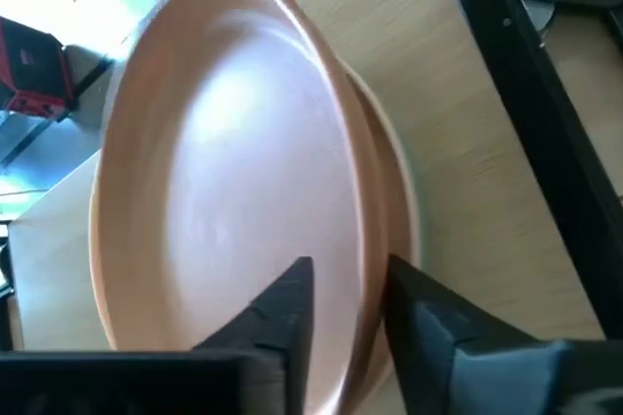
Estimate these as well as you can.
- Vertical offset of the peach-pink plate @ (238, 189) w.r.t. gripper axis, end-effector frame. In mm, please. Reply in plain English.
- 7 mm up in the wrist view.
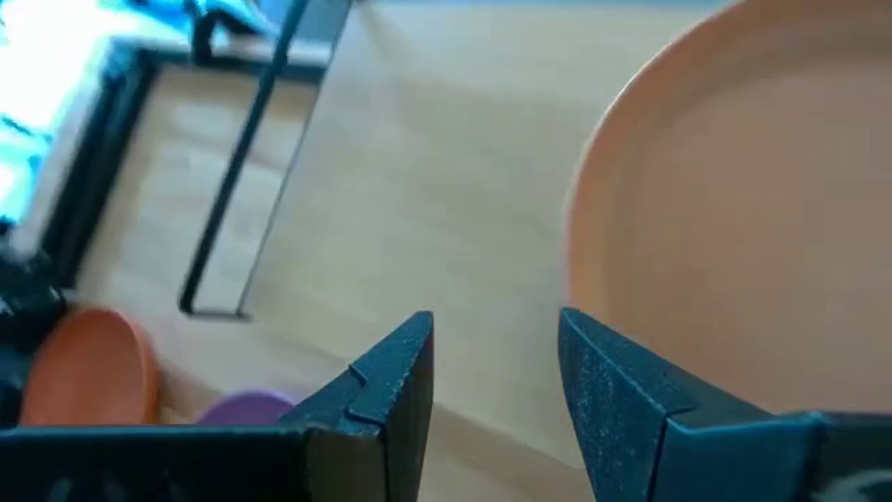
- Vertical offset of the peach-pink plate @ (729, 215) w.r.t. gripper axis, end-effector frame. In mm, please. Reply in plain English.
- 9 mm up in the wrist view.
